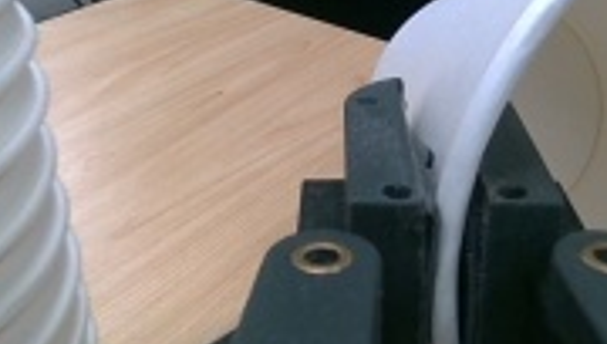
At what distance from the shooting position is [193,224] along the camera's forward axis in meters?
0.367

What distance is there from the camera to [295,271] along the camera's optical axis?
0.071 metres

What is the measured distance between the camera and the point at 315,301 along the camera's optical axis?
0.221 ft

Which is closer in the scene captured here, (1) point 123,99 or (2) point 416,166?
(2) point 416,166

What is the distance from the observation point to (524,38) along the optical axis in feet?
0.257

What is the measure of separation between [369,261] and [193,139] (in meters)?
0.366

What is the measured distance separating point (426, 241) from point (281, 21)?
51.5 centimetres

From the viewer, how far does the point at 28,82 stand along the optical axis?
144 millimetres

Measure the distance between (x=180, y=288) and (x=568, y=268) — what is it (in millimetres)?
274

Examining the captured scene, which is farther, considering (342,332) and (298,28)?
(298,28)

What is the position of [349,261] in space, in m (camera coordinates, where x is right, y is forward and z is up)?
(0.005, 0.073, -0.009)

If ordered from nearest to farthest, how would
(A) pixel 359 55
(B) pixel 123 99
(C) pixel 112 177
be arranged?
1. (C) pixel 112 177
2. (B) pixel 123 99
3. (A) pixel 359 55

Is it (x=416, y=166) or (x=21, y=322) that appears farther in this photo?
(x=21, y=322)

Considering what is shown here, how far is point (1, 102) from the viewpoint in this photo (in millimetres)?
133

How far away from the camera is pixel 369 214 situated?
0.262 ft

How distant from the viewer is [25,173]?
14.4cm

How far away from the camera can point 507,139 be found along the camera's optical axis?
0.090 metres

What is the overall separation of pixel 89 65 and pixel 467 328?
0.463 metres

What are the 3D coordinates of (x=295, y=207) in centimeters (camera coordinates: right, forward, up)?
(-0.4, 37.7, -1.7)

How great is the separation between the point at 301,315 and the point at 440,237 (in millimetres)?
24

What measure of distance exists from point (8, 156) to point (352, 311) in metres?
0.091

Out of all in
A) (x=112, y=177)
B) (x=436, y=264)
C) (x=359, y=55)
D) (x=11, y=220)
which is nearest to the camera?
(x=436, y=264)

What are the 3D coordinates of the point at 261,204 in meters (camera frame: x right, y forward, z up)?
(-0.021, 0.381, -0.016)
